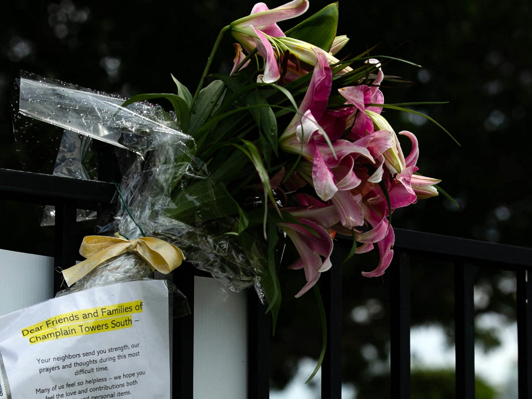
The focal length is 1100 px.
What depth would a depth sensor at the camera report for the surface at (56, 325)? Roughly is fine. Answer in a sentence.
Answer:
It's roughly 1.3 m from the lens.
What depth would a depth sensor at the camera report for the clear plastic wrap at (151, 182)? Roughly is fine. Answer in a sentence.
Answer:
It's 1.4 m away.
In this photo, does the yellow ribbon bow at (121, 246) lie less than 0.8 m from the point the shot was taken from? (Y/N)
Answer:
N
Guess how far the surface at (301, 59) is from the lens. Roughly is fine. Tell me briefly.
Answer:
1.3 m from the camera.
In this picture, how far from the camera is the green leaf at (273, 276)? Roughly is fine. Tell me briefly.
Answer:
1.4 m or so.
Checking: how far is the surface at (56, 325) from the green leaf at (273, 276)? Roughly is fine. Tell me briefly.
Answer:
Estimated: 0.3 m.
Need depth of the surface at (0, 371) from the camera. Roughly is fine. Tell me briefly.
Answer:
Looks like 1.3 m.
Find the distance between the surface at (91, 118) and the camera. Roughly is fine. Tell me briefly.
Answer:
Roughly 1.4 m from the viewpoint.
